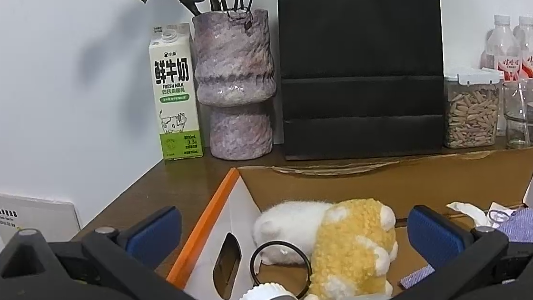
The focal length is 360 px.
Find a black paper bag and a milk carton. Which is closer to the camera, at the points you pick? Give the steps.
Black paper bag: pixel (360, 17), depth ≈ 52.0 cm
Milk carton: pixel (174, 99), depth ≈ 58.1 cm
Depths: 52.0 < 58.1
Closer: black paper bag
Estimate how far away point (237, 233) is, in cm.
27.6
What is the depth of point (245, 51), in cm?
53.4
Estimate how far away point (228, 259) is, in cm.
24.3
